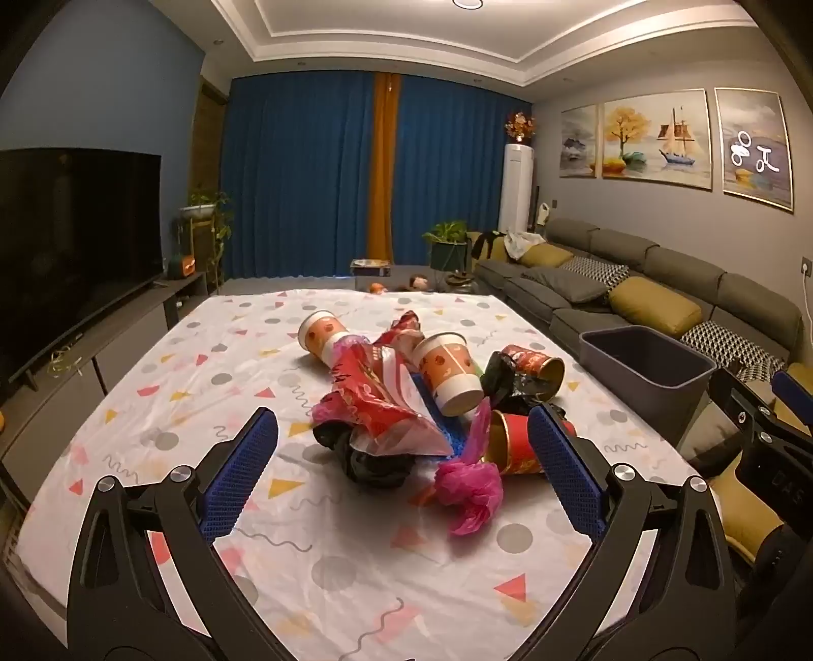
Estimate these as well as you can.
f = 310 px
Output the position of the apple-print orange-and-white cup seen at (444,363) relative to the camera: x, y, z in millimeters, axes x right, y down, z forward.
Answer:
47, 44, 345
